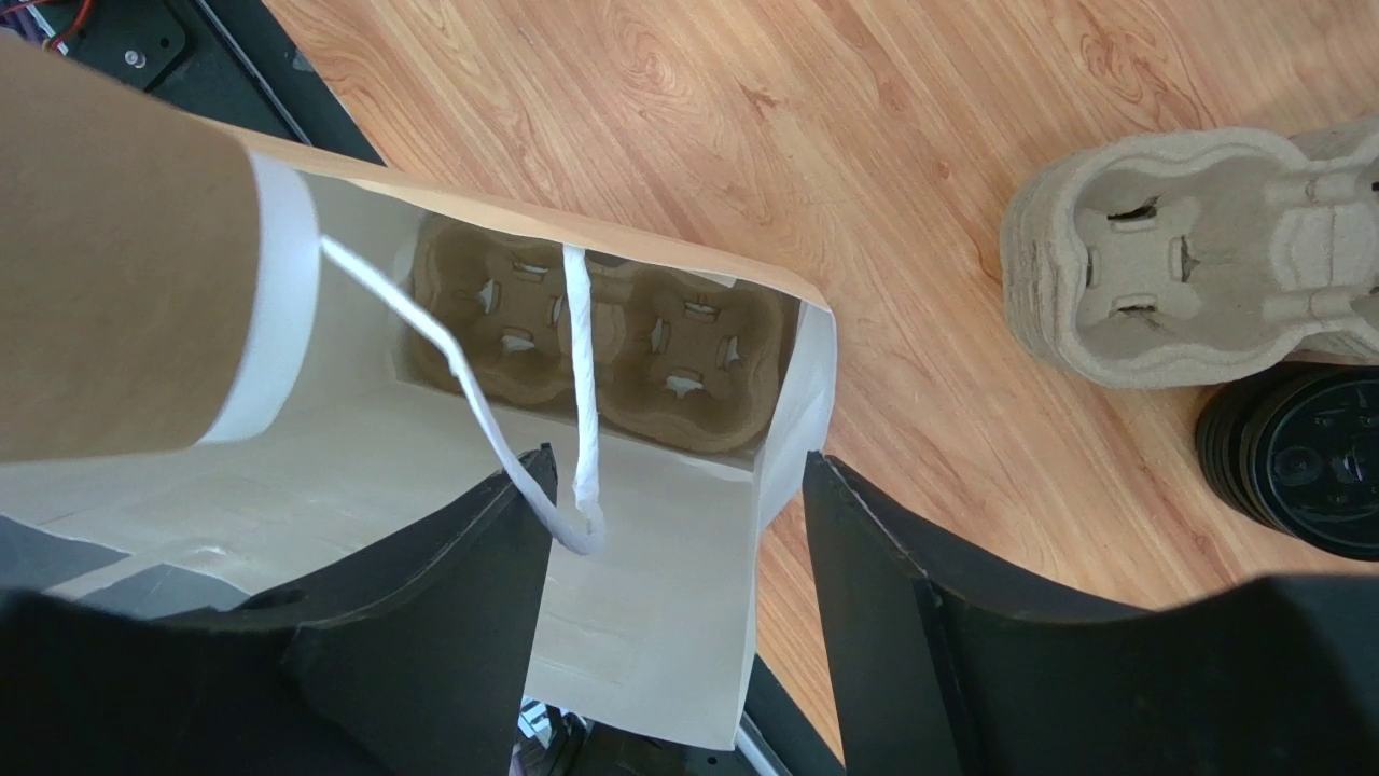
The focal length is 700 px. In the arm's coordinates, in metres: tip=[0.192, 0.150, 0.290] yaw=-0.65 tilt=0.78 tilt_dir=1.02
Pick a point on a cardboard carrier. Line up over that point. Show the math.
Cardboard carrier: at (1189, 238)
Going straight down, the gripper lands at: (726, 365)
Offset right in the image ≈ 0.219 m
Offset up in the image ≈ 0.066 m
Image right, in the arm's axes = (cos(yaw), sin(yaw)) = (cos(-0.65), sin(-0.65)) = (0.796, -0.605)
Image up, in the arm's axes = (-sin(yaw), cos(yaw)) = (0.605, 0.796)
Move = offset right × image right + offset up × image up = 0.219 × (0.796, -0.605) + 0.066 × (0.605, 0.796) = (0.214, -0.080) m
New position = tip + move = (0.192, 0.150) + (0.214, -0.080) = (0.406, 0.070) m
Distance to move = √(0.214² + (-0.080)²) = 0.228 m
Lined up already (within 0.02 m)? 0.228 ≥ 0.02, so no
